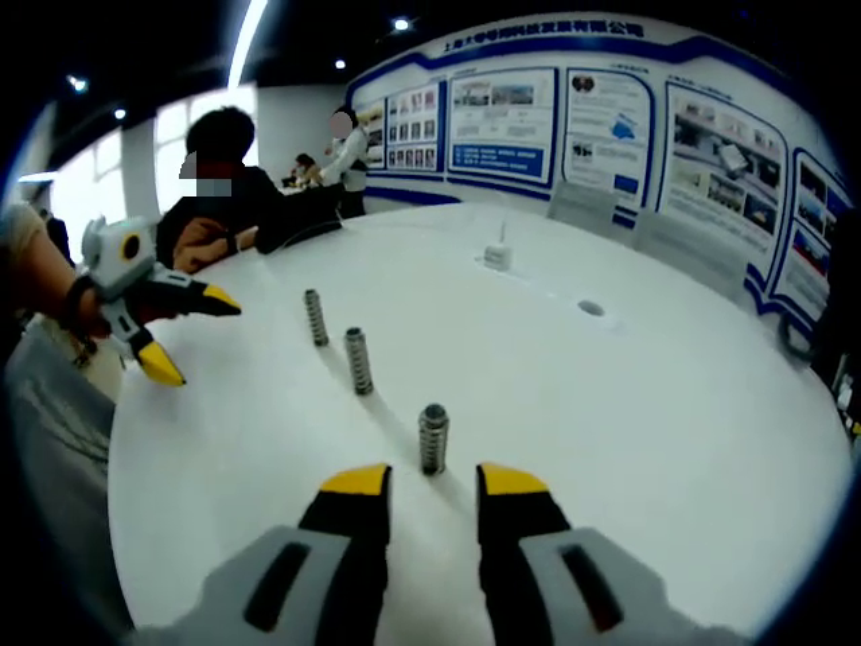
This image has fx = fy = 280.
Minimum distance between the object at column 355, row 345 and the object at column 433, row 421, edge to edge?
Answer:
0.077 m
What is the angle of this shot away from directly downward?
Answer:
57 degrees
